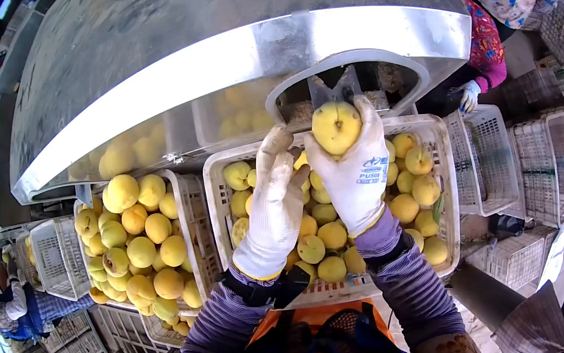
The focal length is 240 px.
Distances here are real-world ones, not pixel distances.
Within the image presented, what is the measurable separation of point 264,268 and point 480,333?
2555mm

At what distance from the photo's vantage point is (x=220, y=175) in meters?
0.521

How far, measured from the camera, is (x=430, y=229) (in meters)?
0.438

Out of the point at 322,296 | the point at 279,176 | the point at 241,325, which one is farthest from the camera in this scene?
the point at 322,296

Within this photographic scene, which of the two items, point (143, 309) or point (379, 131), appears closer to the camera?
point (379, 131)

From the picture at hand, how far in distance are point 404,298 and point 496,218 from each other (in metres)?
1.663

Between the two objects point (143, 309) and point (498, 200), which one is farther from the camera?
point (498, 200)

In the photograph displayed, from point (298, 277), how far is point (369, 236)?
108 mm

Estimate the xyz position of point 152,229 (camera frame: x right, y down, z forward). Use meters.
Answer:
(-0.298, 0.113, 0.464)

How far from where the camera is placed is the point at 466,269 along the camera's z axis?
1112 mm

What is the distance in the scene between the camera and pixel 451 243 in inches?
15.71

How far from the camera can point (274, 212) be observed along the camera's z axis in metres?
0.239

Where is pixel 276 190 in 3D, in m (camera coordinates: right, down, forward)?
(-0.005, 0.015, 0.237)

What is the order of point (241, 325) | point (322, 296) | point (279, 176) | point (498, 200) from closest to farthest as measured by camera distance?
1. point (279, 176)
2. point (241, 325)
3. point (322, 296)
4. point (498, 200)

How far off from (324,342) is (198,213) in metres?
0.447

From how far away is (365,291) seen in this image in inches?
17.30

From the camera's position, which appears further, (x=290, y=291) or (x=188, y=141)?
(x=188, y=141)

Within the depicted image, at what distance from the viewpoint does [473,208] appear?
0.799m

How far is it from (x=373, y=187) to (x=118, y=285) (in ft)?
1.842

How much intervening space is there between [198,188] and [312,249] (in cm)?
32.8

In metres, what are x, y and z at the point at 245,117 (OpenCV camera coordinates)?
(-0.083, -0.133, 0.516)

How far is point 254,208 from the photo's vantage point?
0.254m

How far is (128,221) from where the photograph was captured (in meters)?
0.444
